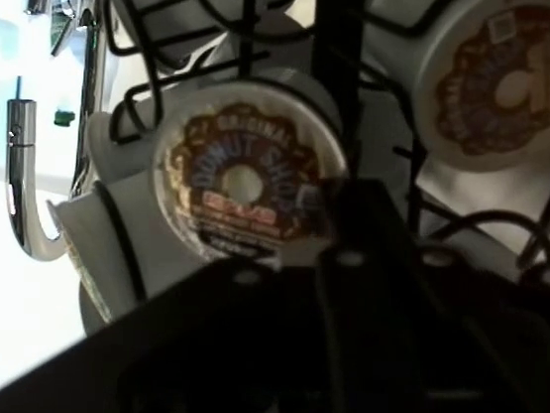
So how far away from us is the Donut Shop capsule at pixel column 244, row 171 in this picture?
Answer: approximately 0.175 meters
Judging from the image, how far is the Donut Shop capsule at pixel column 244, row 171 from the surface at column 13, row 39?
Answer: approximately 1.403 meters
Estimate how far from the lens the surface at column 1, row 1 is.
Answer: approximately 1.238 meters
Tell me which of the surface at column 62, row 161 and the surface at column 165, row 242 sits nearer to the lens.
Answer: the surface at column 165, row 242
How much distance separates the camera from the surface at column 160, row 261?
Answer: approximately 0.197 meters
